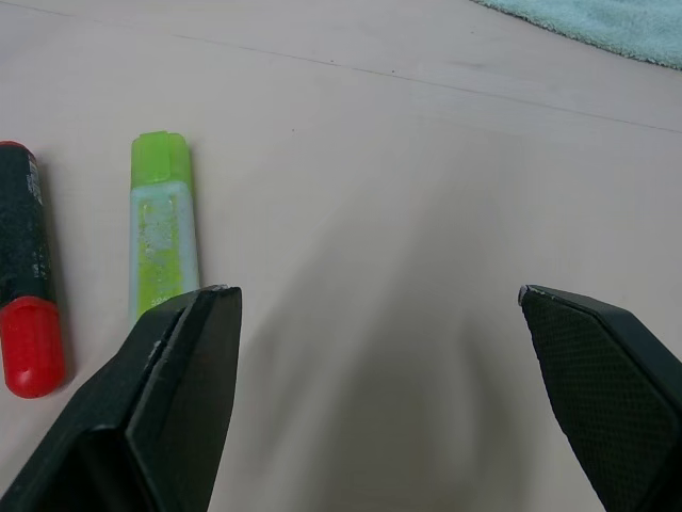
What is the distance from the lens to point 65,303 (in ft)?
0.479

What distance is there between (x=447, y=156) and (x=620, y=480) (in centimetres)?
16.6

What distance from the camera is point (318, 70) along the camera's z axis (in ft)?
0.826

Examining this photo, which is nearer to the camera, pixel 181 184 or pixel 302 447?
pixel 302 447

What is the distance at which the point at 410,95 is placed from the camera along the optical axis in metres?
0.241

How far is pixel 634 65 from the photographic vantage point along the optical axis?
270mm

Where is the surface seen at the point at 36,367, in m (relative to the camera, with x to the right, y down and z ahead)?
(-0.087, 0.032, 0.119)

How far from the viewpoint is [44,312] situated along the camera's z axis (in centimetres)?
12.9

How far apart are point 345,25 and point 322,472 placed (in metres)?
0.277

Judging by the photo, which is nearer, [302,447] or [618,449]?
[618,449]

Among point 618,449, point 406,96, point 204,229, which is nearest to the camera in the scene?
point 618,449

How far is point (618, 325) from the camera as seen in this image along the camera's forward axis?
0.234ft

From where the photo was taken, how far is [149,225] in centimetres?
15.3

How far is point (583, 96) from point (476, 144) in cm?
9.0

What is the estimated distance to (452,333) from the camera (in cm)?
14.5

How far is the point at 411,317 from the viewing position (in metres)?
0.149

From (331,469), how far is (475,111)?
0.656 feet

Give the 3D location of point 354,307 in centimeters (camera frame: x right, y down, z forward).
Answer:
(0.6, 1.8, 15.0)

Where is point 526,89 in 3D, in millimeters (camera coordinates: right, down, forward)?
(113, -101, 251)

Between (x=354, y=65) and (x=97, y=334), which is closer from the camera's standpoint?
(x=97, y=334)

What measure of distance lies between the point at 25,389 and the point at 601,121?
0.288 m

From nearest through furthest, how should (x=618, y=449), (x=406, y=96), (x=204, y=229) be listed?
(x=618, y=449) → (x=204, y=229) → (x=406, y=96)

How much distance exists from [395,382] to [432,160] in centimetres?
11.6
